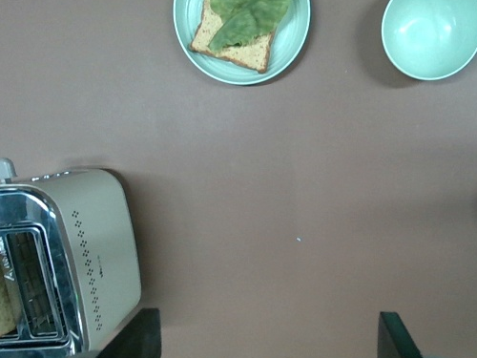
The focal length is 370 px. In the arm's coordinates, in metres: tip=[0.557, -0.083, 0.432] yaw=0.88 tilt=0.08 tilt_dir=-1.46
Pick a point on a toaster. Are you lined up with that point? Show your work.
Toaster: pixel (59, 230)
Going straight down, the gripper lands at: (302, 191)
Offset right in the image ≈ -0.285 m
Offset up in the image ≈ -0.019 m
Image right, in the arm's axes = (cos(yaw), sin(yaw)) = (cos(0.88), sin(0.88)) = (0.637, 0.771)
Image up, in the arm's axes = (-sin(yaw), cos(yaw)) = (-0.771, 0.637)
Move = offset right × image right + offset up × image up = -0.285 × (0.637, 0.771) + (-0.019) × (-0.771, 0.637) = (-0.167, -0.232) m
New position = tip + move = (0.557, -0.083) + (-0.167, -0.232) = (0.390, -0.315) m
Length of the move = √((-0.167)² + (-0.232)²) = 0.286 m
Lined up (within 0.02 m)? 0.286 ≥ 0.02, so no
